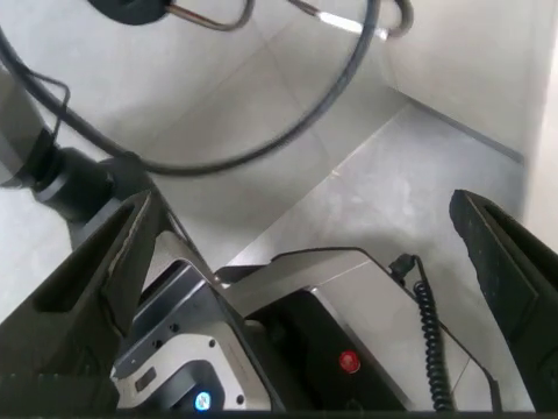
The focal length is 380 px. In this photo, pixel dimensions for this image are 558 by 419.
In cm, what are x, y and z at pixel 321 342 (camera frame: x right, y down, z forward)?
(6.1, 19.2, 54.6)

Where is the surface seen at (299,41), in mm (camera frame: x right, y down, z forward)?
(39, -323, 726)

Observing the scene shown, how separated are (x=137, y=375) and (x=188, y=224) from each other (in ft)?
1.84

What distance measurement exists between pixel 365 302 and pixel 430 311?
90 millimetres

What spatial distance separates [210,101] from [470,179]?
0.54m

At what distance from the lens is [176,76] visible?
0.68 metres

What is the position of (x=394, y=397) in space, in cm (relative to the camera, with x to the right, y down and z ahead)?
(14.7, 24.0, 48.1)

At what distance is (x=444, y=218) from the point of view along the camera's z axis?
0.78 meters

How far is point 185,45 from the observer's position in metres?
0.65

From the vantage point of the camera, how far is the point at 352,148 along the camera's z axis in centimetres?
96.1

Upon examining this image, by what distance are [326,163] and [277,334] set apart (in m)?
0.50

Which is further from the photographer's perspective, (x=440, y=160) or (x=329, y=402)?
(x=440, y=160)

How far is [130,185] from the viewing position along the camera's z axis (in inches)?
20.14

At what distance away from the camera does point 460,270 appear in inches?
28.47

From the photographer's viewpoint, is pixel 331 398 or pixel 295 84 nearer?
pixel 331 398

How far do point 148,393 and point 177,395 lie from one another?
0.03 meters

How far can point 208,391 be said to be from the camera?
1.134 ft

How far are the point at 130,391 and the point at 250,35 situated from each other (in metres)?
0.59

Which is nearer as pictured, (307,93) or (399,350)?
(399,350)

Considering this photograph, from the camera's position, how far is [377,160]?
3.007 ft

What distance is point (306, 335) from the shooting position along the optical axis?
1.826ft
